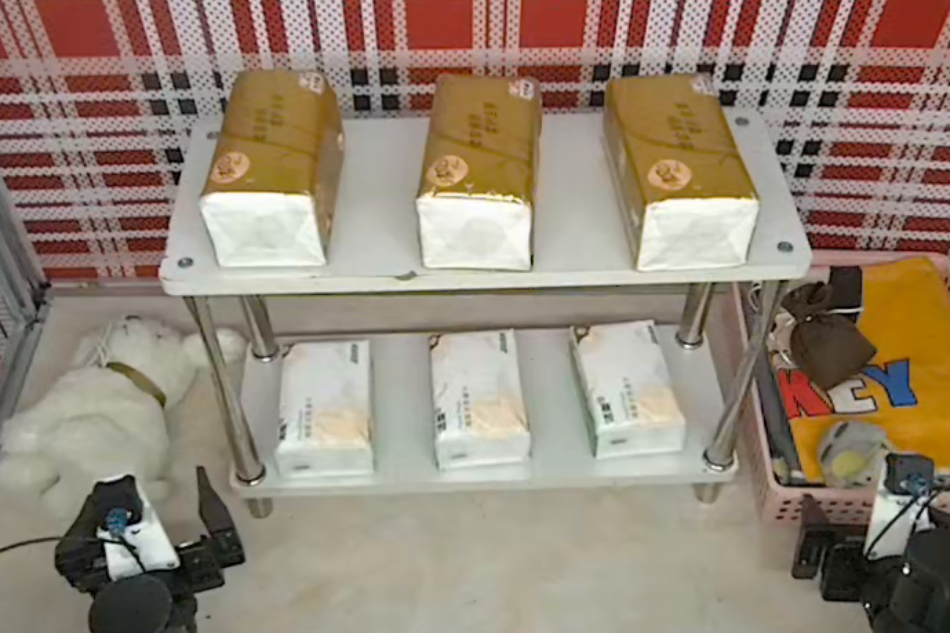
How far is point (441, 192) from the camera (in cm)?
71.2
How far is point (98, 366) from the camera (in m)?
1.040
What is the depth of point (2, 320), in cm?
124.7
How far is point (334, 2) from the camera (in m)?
0.994
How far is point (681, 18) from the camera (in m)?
1.023
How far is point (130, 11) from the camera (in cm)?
99.6
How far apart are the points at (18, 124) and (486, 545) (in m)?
0.685
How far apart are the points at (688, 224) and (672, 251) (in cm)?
2.5
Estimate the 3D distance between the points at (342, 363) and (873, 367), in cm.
55.3
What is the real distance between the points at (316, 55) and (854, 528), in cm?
69.7
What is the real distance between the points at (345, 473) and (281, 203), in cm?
34.0
